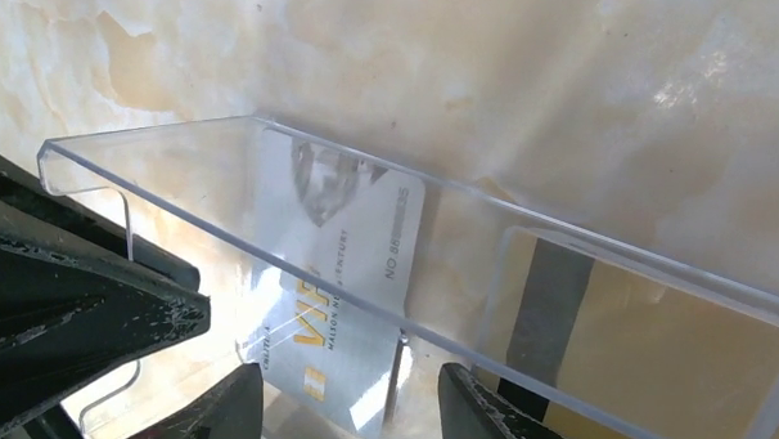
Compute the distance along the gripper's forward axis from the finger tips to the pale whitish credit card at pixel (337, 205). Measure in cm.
~4.3 centimetres
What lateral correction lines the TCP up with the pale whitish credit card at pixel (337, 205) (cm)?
Left by 0.4 centimetres
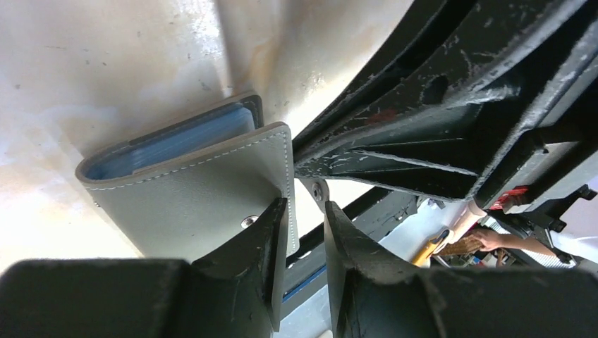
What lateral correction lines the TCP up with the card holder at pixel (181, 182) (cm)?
Left by 4.6 centimetres
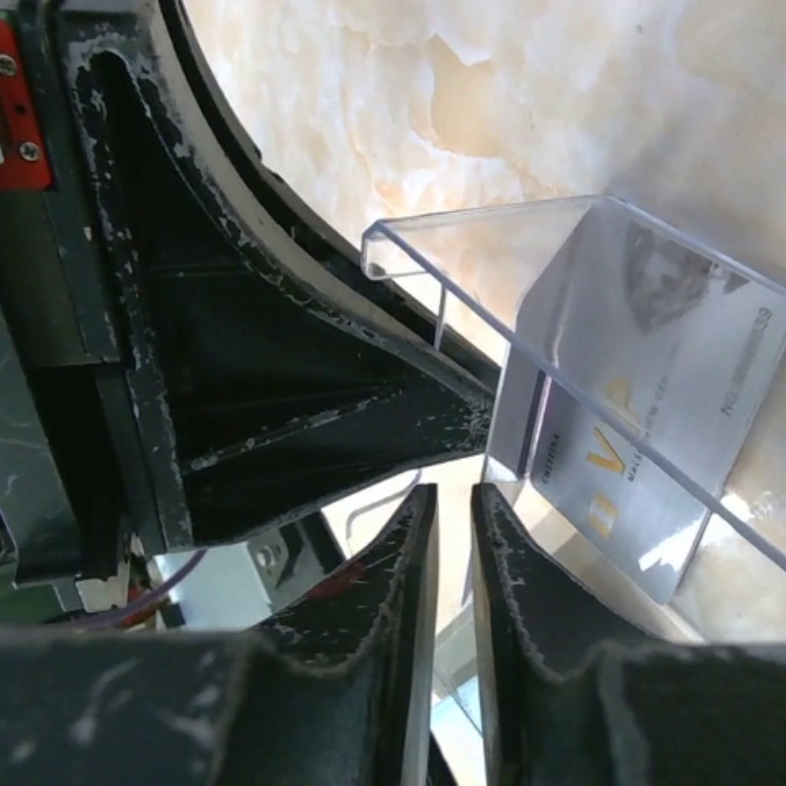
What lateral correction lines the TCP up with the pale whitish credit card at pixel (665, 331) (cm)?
Right by 4.8 centimetres
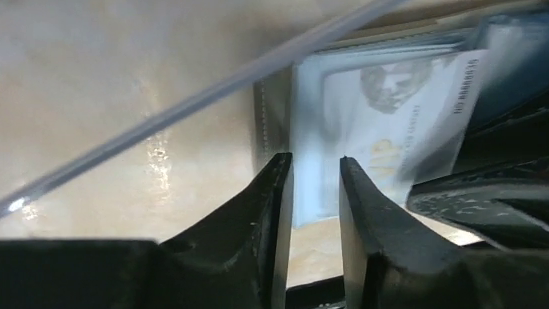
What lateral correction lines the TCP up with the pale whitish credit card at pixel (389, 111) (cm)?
Right by 2.6 centimetres
